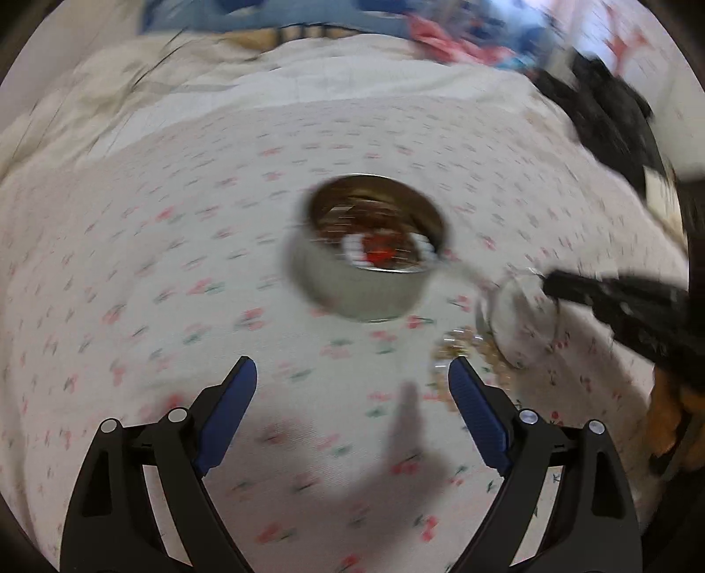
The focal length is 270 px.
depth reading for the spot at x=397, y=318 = 17.0 cm.
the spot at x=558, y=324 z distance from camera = 17.2 cm.
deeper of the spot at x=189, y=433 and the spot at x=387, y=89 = The spot at x=387, y=89.
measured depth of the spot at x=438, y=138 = 31.8 cm.
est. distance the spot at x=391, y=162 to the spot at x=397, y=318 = 18.5 cm.
